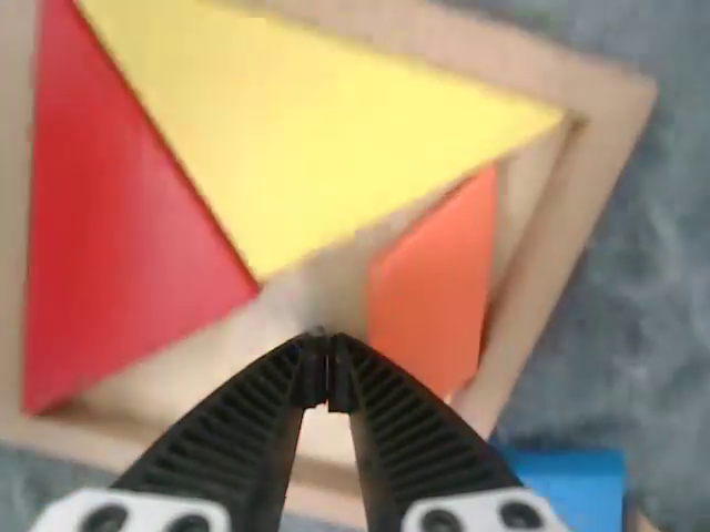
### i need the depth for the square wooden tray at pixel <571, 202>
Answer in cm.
10.1 cm

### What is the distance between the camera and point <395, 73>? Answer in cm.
9.4 cm

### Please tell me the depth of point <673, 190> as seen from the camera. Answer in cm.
10.6 cm

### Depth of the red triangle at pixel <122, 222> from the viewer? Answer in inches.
4.1 in

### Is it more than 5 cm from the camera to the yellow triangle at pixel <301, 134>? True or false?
true

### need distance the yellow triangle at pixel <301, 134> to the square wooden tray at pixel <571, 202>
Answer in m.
0.056 m

